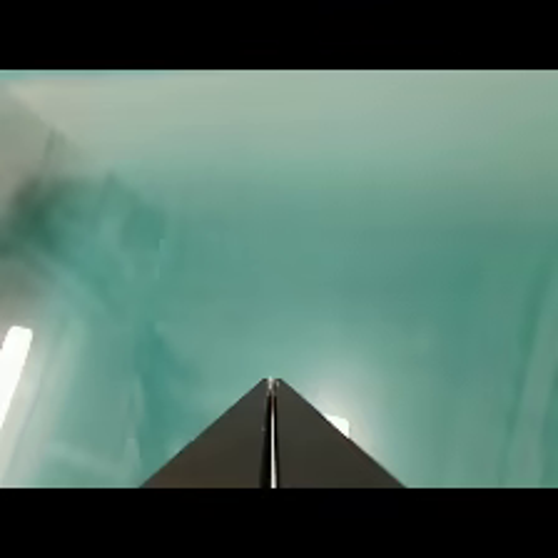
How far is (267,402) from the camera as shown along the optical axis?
14.8cm

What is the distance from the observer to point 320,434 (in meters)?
0.126

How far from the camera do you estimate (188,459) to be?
4.55 inches

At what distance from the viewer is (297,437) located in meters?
0.126

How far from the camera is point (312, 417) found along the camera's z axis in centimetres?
13.7

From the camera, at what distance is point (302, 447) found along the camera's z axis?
0.120m

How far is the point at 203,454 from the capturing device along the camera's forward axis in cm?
11.7

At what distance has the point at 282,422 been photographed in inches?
5.36

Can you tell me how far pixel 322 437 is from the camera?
12.5 cm

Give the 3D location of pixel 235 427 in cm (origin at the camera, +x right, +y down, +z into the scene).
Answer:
(-0.2, 2.7, 13.1)
